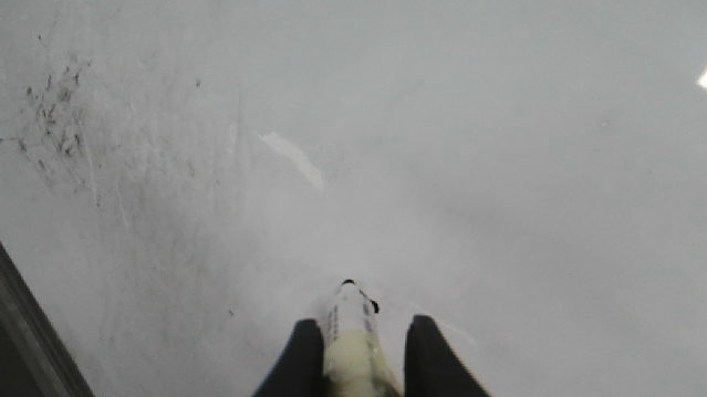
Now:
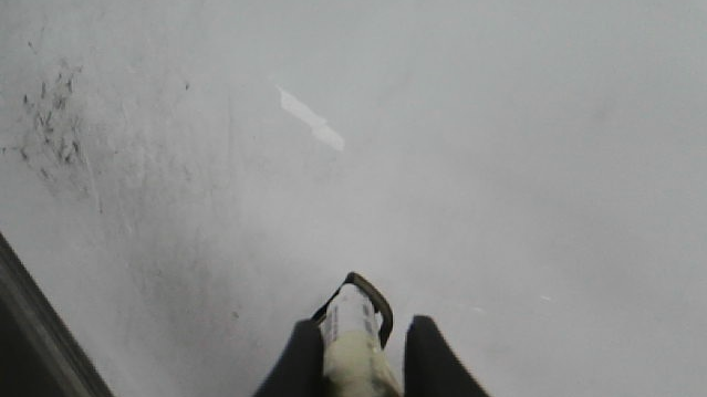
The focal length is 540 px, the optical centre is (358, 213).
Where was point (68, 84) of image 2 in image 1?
[75, 77]
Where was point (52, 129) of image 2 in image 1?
[54, 121]
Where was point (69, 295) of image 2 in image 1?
[56, 290]
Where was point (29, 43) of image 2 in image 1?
[38, 37]
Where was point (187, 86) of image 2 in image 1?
[198, 83]
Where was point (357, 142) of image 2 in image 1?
[368, 142]
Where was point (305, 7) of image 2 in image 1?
[323, 11]
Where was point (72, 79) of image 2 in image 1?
[80, 72]
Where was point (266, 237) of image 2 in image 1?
[268, 234]
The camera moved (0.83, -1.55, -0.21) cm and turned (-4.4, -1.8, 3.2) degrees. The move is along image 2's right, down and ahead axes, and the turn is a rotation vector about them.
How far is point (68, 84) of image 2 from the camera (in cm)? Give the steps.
Same point in image 1: (75, 77)
Lens distortion: small
Without the rotation = (75, 77) rotated by (4.4, 1.8, -3.2) degrees = (82, 50)
Parallax in y = 50 - 84 = -34 px
Pixels from centre = 50 - 213 = -163 px
Depth = (focal length * move down - pixels from centre * move ahead) / parallax = (540 * (-1.55) - (-163) * (-0.21)) / (-34) = (-837 - 34.23) / (-34) = -871.23 / (-34) = 25.6 cm
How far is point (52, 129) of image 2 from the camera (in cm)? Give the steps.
Same point in image 1: (54, 121)
Lens distortion: small
Without the rotation = (54, 121) rotated by (4.4, 1.8, -3.2) degrees = (66, 96)
Parallax in y = 96 - 129 = -33 px
Pixels from centre = 96 - 213 = -117 px
Depth = (focal length * move down - pixels from centre * move ahead) / parallax = (540 * (-1.55) - (-117) * (-0.21)) / (-33) = (-837 - 24.57) / (-33) = -861.57 / (-33) = 26.1 cm
